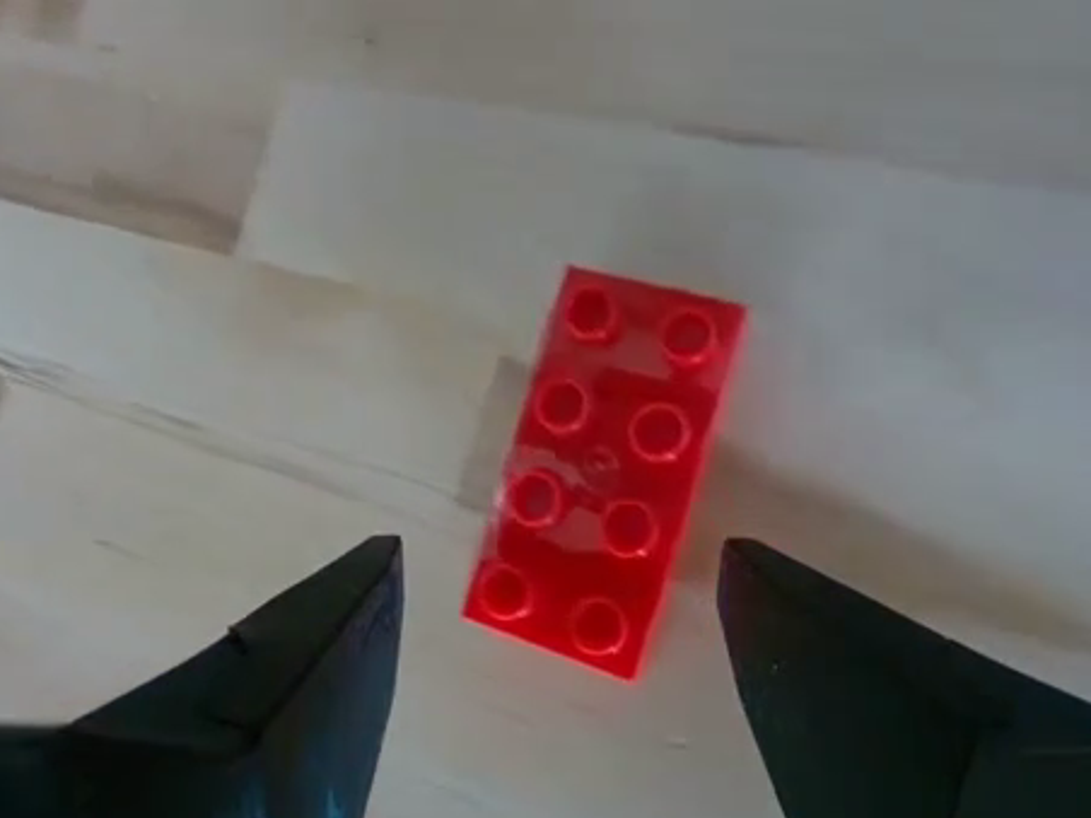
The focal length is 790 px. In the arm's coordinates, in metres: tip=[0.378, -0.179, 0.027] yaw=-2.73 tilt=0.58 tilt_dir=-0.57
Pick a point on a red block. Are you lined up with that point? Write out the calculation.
Red block: at (607, 471)
Going straight down, the gripper lands at: (601, 573)
Offset right in the picture ≈ 0.001 m
Offset up in the picture ≈ 0.016 m
Picture right, in the arm's axes = (cos(yaw), sin(yaw)) = (cos(-2.73), sin(-2.73)) = (-0.916, -0.400)
Picture up, in the arm's axes = (-sin(yaw), cos(yaw)) = (0.400, -0.916)
Move = offset right * picture right + offset up * picture up = 0.001 * (-0.916, -0.400) + 0.016 * (0.400, -0.916) = (0.005, -0.015) m
Target = tip + move = (0.378, -0.179) + (0.005, -0.015) = (0.383, -0.194) m
Distance to move = sqrt(0.005^2 + (-0.015)^2) = 0.016 m
Lined up (within 0.02 m)? 0.016 < 0.02, so yes
